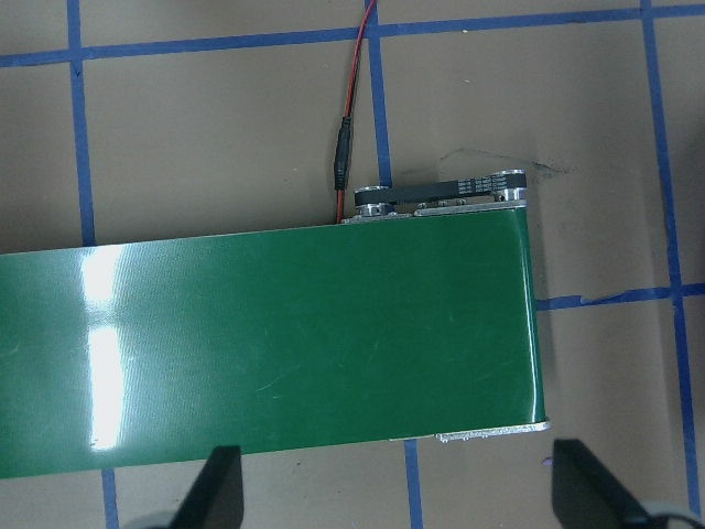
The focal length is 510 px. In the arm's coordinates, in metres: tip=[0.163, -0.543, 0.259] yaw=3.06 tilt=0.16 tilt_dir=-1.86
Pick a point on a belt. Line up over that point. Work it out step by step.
Belt: at (263, 353)
Spot straight below the gripper: (364, 368)
Error right in the image ≈ -0.068 m
Error up in the image ≈ 0.012 m
Image right, in the arm's axes = (cos(yaw), sin(yaw)) = (cos(3.06), sin(3.06)) = (-0.997, 0.082)
Image up, in the arm's axes = (-sin(yaw), cos(yaw)) = (-0.082, -0.997)
Move = error right × image right + error up × image up = -0.068 × (-0.997, 0.082) + 0.012 × (-0.082, -0.997) = (0.067, -0.018) m
Goal = tip + move = (0.163, -0.543) + (0.067, -0.018) = (0.230, -0.561) m
Distance to move = √(0.067² + (-0.018)²) = 0.069 m
Lined up already (within 0.02 m)? 0.069 ≥ 0.02, so no
